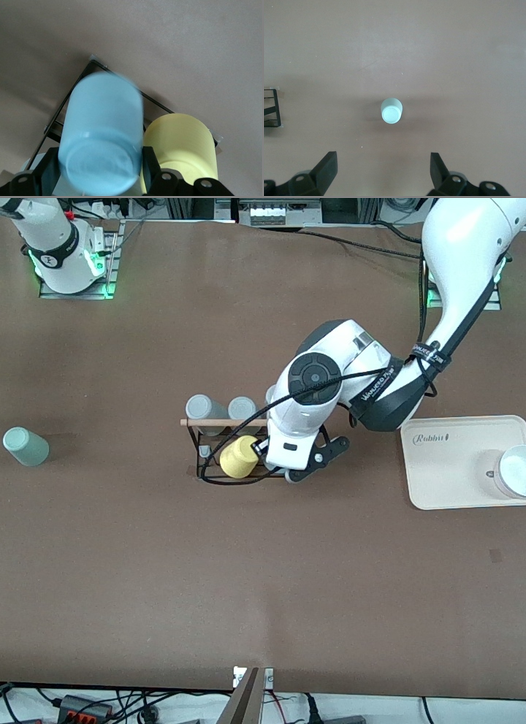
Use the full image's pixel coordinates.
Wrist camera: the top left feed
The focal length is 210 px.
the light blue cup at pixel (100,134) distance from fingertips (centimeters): 4
